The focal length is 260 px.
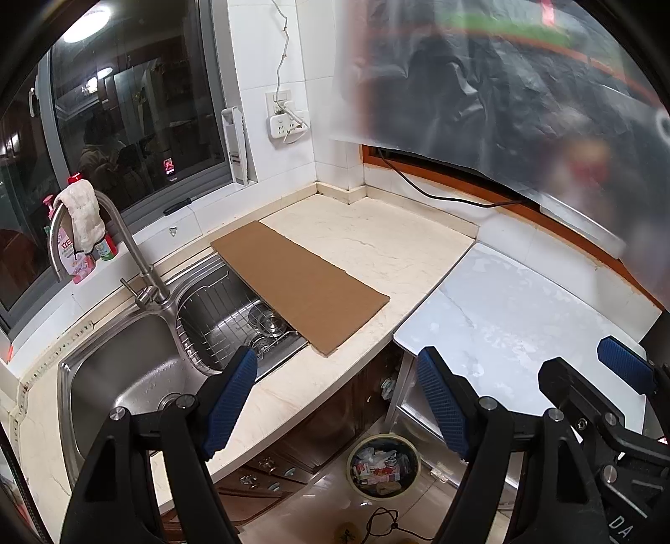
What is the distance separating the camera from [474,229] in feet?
1.95

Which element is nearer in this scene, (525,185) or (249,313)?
(525,185)

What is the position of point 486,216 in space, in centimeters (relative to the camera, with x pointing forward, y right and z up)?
(54.5, 38.1, 17.0)

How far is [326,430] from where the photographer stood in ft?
1.81

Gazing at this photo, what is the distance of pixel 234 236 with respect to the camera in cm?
69.7

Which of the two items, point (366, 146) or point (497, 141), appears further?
point (366, 146)

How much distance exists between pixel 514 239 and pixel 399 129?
386 millimetres

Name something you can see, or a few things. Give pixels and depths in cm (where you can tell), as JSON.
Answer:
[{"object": "round trash bin", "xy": [384, 465], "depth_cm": 73.5}, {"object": "double steel sink", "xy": [126, 377], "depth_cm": 52.6}, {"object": "cable", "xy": [454, 199]}, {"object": "tap", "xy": [138, 255], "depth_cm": 45.8}, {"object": "blurred plastic sheet", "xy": [524, 84]}, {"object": "flat brown cardboard sheet", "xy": [300, 285], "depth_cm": 52.5}]

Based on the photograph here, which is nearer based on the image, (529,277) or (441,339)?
(441,339)

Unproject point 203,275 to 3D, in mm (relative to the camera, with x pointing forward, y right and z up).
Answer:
(607, -336, 24)

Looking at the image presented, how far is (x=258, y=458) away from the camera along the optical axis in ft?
1.19

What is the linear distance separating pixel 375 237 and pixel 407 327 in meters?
0.28

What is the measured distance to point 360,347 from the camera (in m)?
0.41

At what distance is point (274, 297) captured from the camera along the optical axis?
0.50 m

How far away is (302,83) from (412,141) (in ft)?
1.36

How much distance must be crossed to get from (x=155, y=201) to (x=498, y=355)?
938 mm

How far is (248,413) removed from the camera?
0.34m

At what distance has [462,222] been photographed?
0.61m
